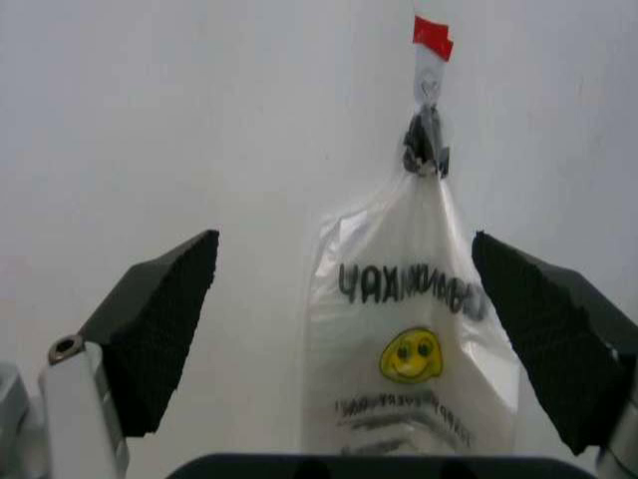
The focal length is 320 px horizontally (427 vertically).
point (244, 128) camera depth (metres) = 0.390
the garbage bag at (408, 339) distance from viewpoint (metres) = 0.446
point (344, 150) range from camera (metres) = 0.413
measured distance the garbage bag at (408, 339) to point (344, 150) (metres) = 0.212
